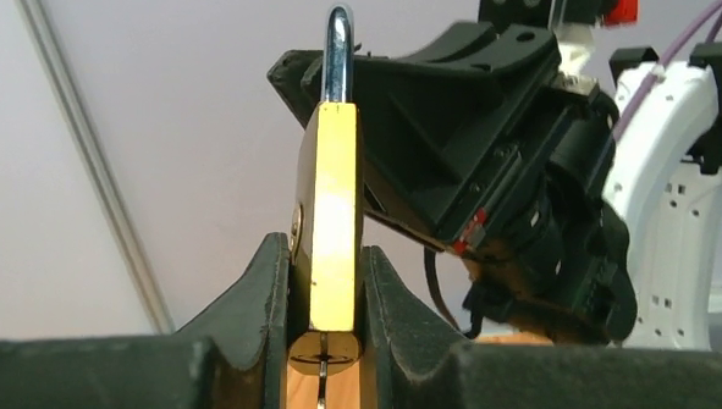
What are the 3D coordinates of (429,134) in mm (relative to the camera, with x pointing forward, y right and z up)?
(199, 25, 26)

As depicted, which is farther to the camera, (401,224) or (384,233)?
(384,233)

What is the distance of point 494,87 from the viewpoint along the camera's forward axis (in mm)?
207

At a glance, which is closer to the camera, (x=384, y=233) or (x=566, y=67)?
(x=566, y=67)

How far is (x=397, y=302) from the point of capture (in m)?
0.099

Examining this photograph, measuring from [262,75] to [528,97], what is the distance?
631 mm

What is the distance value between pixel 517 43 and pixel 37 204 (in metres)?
0.887

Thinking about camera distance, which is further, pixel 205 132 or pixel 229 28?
pixel 205 132

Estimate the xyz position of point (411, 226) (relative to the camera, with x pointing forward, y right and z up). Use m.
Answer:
(0.205, 0.019, -0.008)

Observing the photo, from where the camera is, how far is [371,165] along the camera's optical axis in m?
0.187

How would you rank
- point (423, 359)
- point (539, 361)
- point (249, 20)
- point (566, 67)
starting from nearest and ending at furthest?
point (539, 361)
point (423, 359)
point (566, 67)
point (249, 20)

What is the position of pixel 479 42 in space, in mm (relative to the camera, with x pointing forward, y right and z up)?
(234, 52, 72)

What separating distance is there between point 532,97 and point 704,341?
399mm

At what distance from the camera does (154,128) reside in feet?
2.766

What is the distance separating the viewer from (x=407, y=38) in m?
0.742

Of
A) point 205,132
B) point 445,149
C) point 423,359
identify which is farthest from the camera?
point 205,132

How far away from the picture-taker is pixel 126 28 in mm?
780

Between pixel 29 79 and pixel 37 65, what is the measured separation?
0.028 m

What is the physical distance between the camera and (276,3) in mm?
741

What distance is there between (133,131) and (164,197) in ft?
0.402

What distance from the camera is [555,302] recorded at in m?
0.296

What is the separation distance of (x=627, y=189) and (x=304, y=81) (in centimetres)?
27.8

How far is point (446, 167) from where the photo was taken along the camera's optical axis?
203 mm
